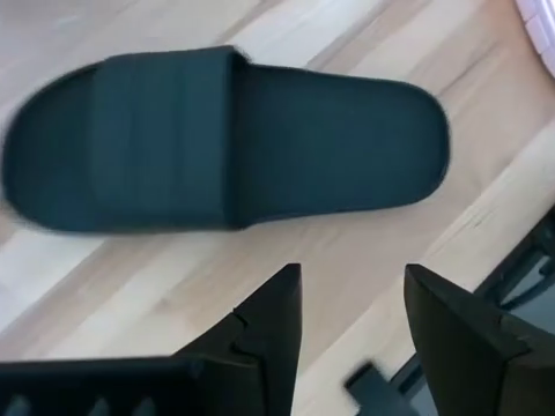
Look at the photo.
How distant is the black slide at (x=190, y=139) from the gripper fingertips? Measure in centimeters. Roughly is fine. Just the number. 10
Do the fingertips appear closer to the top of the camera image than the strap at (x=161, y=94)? no
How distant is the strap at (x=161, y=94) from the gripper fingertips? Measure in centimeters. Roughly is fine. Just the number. 13
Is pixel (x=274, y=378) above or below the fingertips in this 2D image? below
